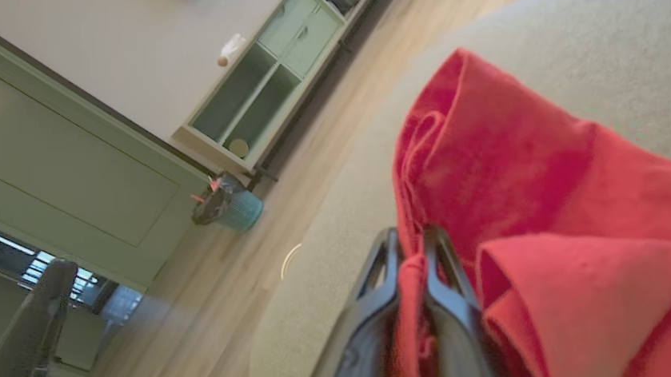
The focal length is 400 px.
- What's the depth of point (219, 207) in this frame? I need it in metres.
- 2.13 meters
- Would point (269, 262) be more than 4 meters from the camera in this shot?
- No
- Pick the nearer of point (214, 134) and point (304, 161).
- Point (304, 161)
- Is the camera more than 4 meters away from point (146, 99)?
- No
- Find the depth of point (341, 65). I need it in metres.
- 2.57 meters
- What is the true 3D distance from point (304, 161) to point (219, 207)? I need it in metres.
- 0.49 meters
